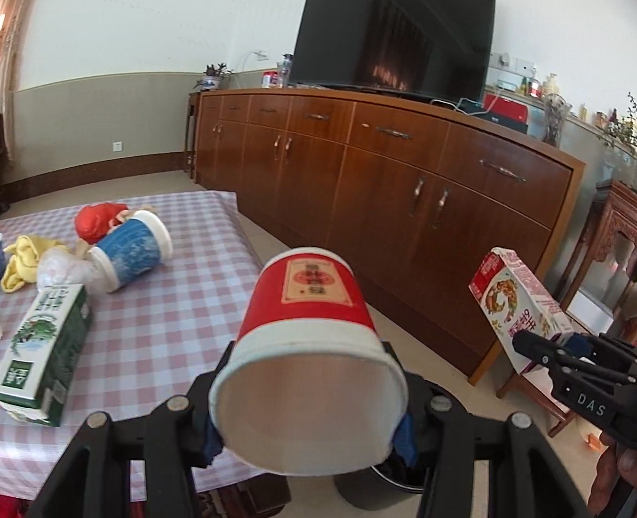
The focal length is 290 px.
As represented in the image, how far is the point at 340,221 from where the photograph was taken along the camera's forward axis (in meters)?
1.133

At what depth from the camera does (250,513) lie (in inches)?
12.89

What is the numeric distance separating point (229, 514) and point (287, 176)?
1.288m

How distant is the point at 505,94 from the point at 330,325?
50.93 inches

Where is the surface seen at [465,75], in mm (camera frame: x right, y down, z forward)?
(574, -719, 847)

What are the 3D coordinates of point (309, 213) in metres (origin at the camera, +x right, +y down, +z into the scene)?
(-0.040, -0.201, 1.265)

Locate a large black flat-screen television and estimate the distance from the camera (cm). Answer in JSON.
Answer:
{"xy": [390, 38], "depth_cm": 101.4}

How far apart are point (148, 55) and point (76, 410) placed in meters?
2.802

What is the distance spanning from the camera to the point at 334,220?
116.0 centimetres

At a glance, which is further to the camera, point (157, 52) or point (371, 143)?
point (157, 52)

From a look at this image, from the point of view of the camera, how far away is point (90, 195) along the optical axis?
1.694 m

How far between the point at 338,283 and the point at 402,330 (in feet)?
3.260

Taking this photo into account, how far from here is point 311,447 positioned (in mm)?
99

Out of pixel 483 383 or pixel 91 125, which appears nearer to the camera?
pixel 483 383

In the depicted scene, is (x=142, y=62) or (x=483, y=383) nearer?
(x=483, y=383)

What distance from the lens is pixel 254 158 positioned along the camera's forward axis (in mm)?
1491

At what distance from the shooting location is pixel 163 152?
2.306m

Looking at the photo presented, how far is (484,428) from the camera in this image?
0.217 ft
